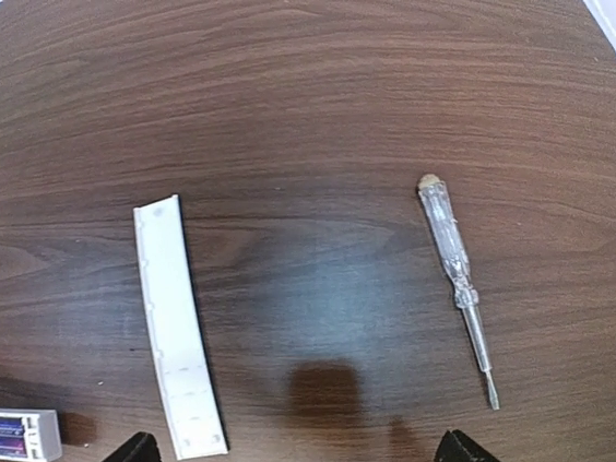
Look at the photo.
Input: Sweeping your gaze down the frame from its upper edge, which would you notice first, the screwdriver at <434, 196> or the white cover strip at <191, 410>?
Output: the screwdriver
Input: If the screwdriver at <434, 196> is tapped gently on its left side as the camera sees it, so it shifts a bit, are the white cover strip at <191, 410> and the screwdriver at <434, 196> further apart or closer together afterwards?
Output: further apart
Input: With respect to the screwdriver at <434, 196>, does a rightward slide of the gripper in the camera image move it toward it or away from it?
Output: toward it
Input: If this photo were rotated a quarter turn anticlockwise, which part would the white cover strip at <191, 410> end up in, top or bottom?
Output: bottom
